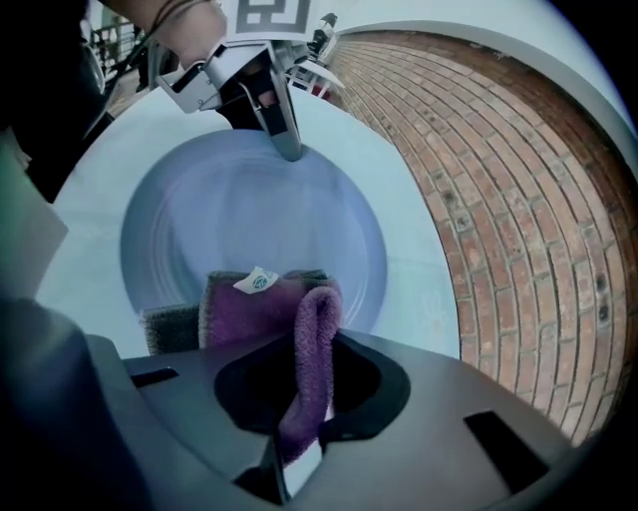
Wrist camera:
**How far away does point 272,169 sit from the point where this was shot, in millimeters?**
Roughly 159 mm from the viewpoint.

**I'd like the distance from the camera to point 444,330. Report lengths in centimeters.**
It's roughly 26.0 cm from the lens.

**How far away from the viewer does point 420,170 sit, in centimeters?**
About 46.4 cm.

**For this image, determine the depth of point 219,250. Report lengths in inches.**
Approximately 4.5 in.

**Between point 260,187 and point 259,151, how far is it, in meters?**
Best guess: 0.043 m.

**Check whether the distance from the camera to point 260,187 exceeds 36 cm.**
nope

